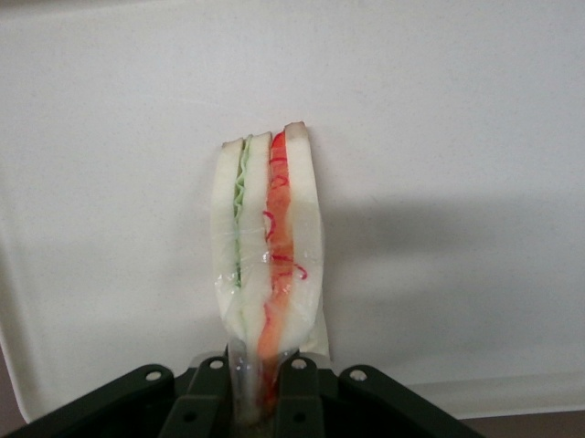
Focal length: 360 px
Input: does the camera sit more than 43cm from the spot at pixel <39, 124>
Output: nope
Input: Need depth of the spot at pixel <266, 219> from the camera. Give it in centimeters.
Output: 14.9cm
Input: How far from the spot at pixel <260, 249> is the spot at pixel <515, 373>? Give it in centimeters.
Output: 18.9cm
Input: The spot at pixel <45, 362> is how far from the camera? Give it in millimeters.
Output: 226mm
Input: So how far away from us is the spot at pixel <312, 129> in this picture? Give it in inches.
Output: 7.7in
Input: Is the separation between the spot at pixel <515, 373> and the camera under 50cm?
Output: yep
